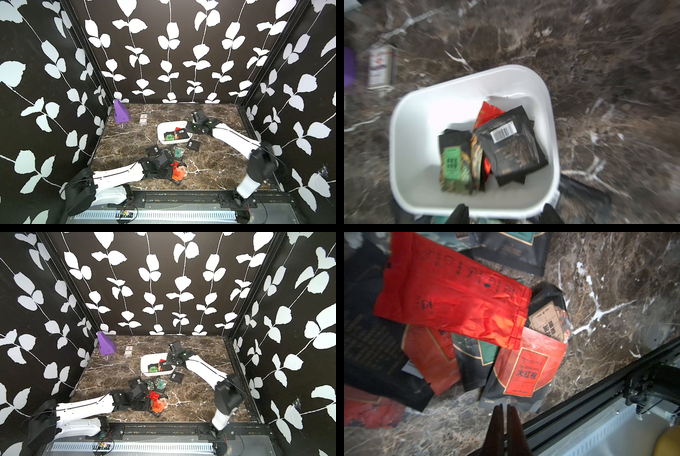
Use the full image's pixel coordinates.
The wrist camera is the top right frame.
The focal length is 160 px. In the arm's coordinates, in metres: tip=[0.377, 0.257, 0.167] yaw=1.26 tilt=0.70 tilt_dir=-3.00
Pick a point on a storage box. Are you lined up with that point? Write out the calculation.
Storage box: pixel (418, 134)
Going straight down, the gripper lands at: (535, 173)
Gap right in the image ~ -0.200 m
Gap up in the image ~ 0.053 m
Image right, in the arm's axes = (cos(yaw), sin(yaw)) = (cos(1.26), sin(1.26)) = (0.306, 0.952)
Image up, in the arm's axes = (-sin(yaw), cos(yaw)) = (-0.952, 0.306)
Move = gap right * image right + gap up * image up = -0.200 * (0.306, 0.952) + 0.053 * (-0.952, 0.306) = (-0.112, -0.174) m
Target = tip + move = (0.377, 0.257) + (-0.112, -0.174) = (0.265, 0.083) m
Distance to move = sqrt((-0.112)**2 + (-0.174)**2) = 0.207 m
Lined up (within 0.02 m)? 0.207 >= 0.02, so no
